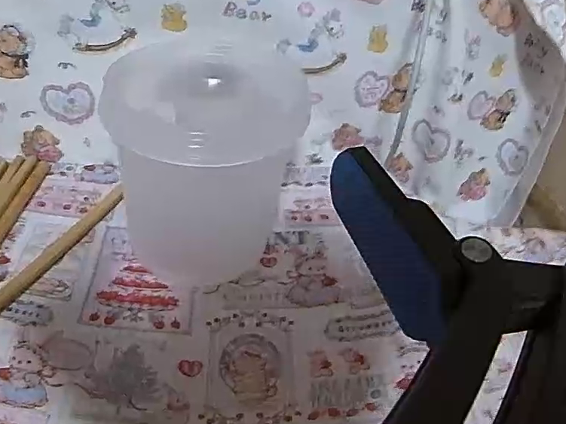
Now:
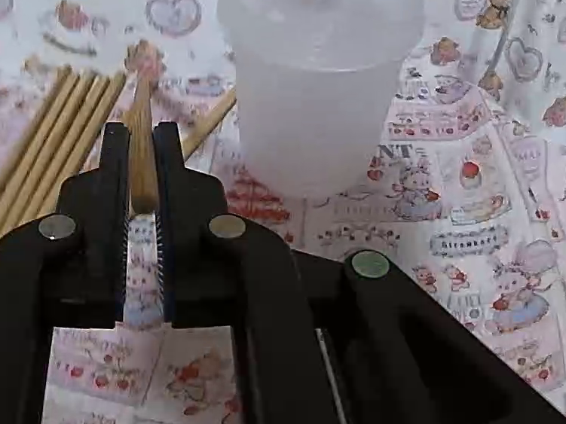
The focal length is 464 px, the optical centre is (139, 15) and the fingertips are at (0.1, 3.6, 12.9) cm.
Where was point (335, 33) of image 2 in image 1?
[216, 129]
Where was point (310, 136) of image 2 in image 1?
[192, 229]
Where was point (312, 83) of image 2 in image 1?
[192, 178]
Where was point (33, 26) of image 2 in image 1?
out of view
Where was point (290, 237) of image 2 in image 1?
[177, 323]
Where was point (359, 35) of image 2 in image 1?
[243, 129]
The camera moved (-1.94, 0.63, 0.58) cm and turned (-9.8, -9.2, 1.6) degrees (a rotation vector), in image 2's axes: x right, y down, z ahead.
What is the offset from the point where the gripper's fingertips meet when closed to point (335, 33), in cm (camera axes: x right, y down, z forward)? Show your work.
Same point in image 1: (216, 129)
Lens distortion: too large to triangulate
Estimated depth ≈ 16.8 cm
Right of the camera ≈ 7.5 cm
Down from the camera ≈ 0.7 cm
From the fingertips = (right, down, depth) - fingertips = (7.5, 0.7, 16.8) - (0.1, 3.6, 12.9) = (7.4, -2.9, 3.9) cm
Between the fingers? no
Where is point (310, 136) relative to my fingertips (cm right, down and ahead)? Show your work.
Same point in image 1: (192, 229)
Lens distortion: too large to triangulate
Estimated depth ≈ 19.0 cm
Right of the camera ≈ 7.5 cm
Down from the camera ≈ 5.3 cm
From the fingertips = (right, down, depth) - fingertips = (7.5, 5.3, 19.0) - (0.1, 3.6, 12.9) = (7.4, 1.7, 6.1) cm
Between the fingers? no
